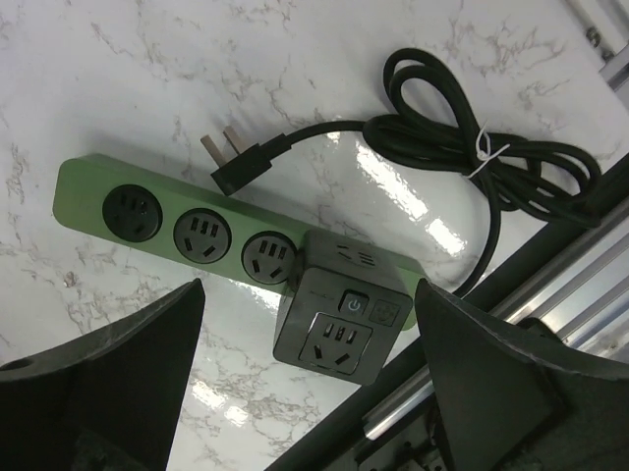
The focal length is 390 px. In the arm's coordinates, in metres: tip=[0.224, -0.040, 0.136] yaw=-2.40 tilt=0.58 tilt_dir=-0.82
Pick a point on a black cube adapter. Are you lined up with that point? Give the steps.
Black cube adapter: pixel (346, 304)
Spot straight below the gripper: (309, 242)
Error right in the picture ≈ 0.018 m
Error up in the picture ≈ -0.025 m
Picture right, in the arm's axes = (cos(yaw), sin(yaw)) = (cos(-2.40), sin(-2.40)) = (-0.737, -0.675)
Picture up, in the arm's axes = (-sin(yaw), cos(yaw)) = (0.675, -0.737)
Move = error right × picture right + error up × picture up = 0.018 × (-0.737, -0.675) + (-0.025) × (0.675, -0.737) = (-0.030, 0.006) m
Goal = tip + move = (0.224, -0.040) + (-0.030, 0.006) = (0.194, -0.034) m
Distance to move = √((-0.030)² + 0.006²) = 0.031 m
Lined up (within 0.02 m)? 0.031 ≥ 0.02, so no
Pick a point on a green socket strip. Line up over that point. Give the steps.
Green socket strip: pixel (85, 181)
Spot straight below the gripper: (309, 242)
Error right in the picture ≈ -0.136 m
Error up in the picture ≈ 0.029 m
Picture right, in the arm's axes = (cos(yaw), sin(yaw)) = (cos(-2.40), sin(-2.40)) = (-0.737, -0.675)
Picture up, in the arm's axes = (-sin(yaw), cos(yaw)) = (0.675, -0.737)
Move = error right × picture right + error up × picture up = -0.136 × (-0.737, -0.675) + 0.029 × (0.675, -0.737) = (0.120, 0.070) m
Goal = tip + move = (0.224, -0.040) + (0.120, 0.070) = (0.344, 0.030) m
Distance to move = √(0.120² + 0.070²) = 0.139 m
Already lined up (within 0.02 m)? 0.139 ≥ 0.02, so no
